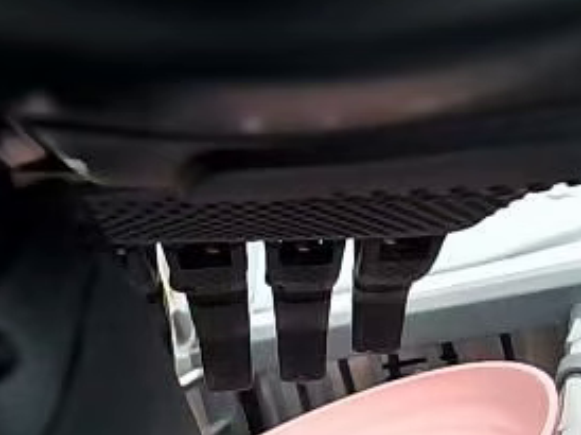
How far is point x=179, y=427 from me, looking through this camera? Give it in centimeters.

7.0

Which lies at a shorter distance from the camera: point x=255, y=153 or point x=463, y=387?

point x=255, y=153

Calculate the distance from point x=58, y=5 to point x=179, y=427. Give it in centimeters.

4.4

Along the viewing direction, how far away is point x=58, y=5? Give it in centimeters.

4.8

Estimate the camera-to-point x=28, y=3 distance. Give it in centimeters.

4.8

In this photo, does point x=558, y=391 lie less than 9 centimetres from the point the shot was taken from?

no

